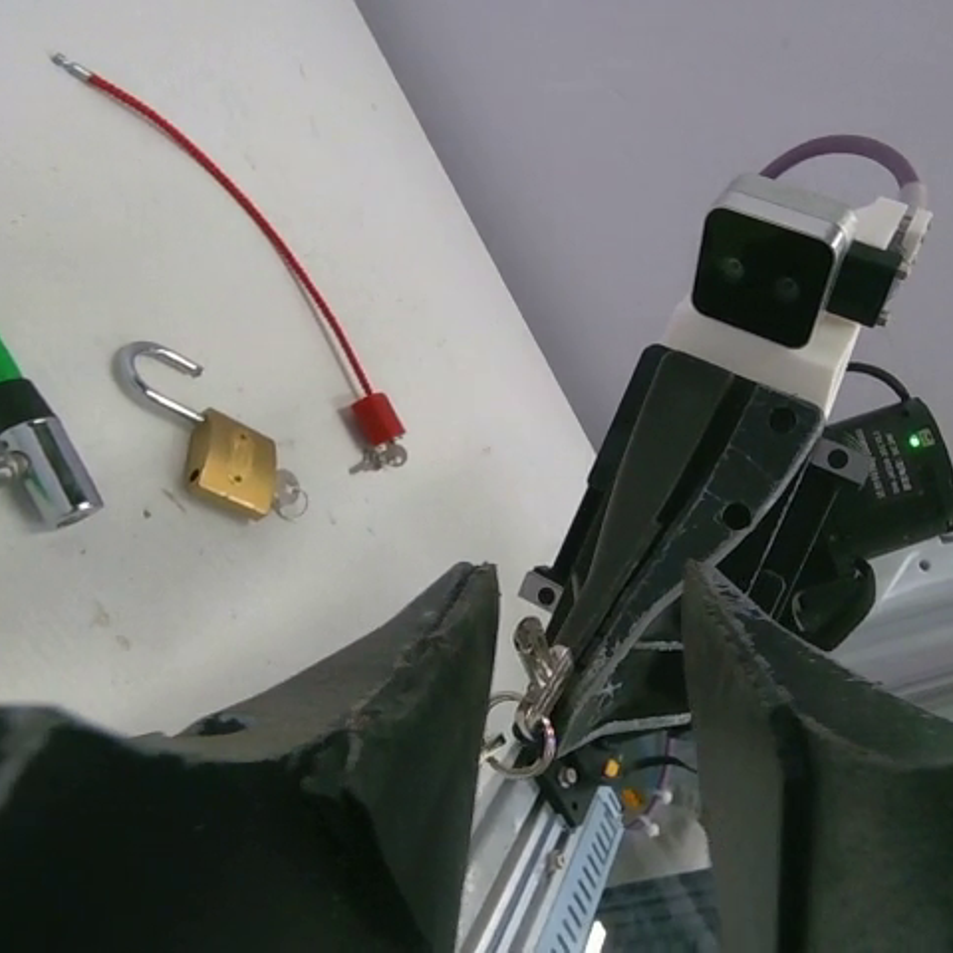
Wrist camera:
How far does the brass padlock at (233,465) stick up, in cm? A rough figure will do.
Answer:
2 cm
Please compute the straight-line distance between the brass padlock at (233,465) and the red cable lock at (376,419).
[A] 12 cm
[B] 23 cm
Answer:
A
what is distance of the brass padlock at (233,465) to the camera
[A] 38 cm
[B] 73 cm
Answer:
A
